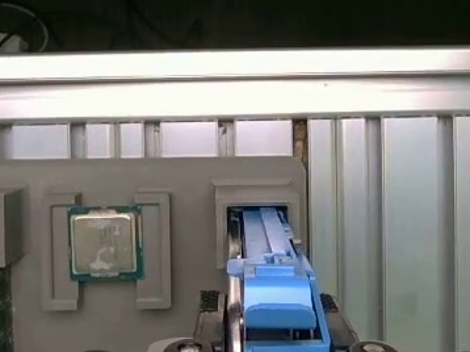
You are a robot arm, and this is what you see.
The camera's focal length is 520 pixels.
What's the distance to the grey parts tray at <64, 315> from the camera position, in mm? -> I'd say 272 millimetres.
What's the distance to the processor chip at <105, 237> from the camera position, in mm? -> I'd say 260 millimetres.
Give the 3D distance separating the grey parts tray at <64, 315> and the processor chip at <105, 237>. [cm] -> I'd say 5.2 centimetres.
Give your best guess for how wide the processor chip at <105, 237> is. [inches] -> Close to 1.4 inches.
